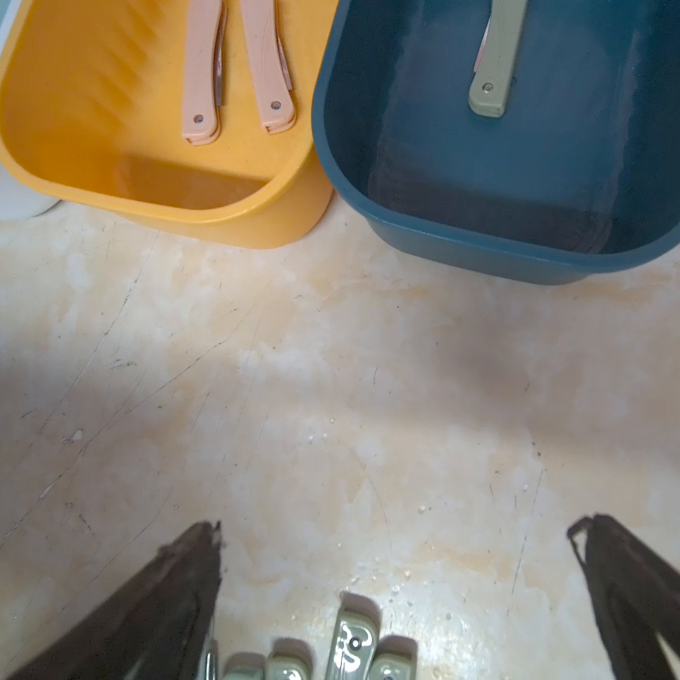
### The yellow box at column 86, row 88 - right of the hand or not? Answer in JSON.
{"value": false}

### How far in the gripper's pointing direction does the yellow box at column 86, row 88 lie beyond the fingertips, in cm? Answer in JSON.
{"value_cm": 19.0}

